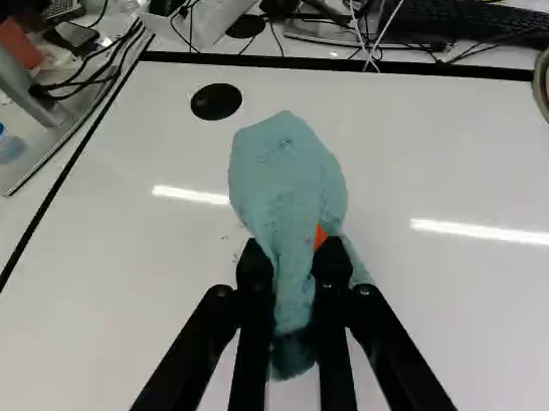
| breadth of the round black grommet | 8.7 cm |
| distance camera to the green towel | 12.9 cm |
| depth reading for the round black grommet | 39.8 cm |
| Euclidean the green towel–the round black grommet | 32.4 cm |
